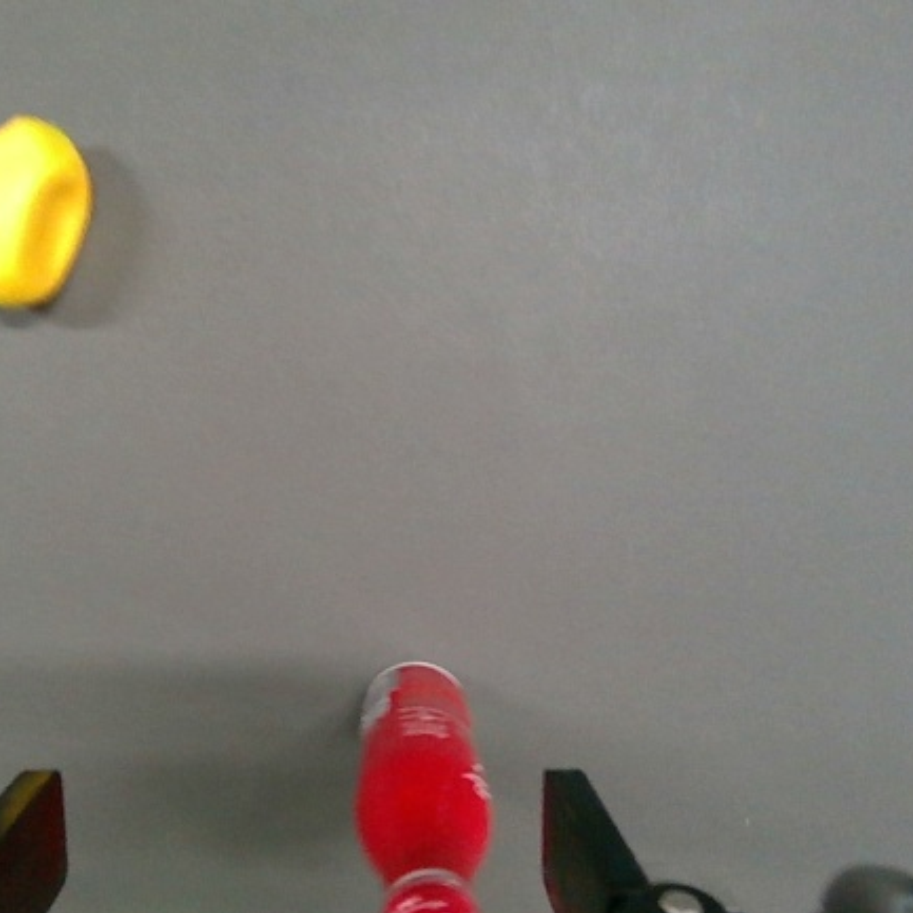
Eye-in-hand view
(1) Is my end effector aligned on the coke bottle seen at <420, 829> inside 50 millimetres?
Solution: No.
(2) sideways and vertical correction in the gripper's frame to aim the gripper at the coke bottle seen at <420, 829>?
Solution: Go 1.3 inches right and 2.5 inches down.
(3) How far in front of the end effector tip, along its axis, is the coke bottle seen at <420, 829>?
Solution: Looks like 3.9 inches.
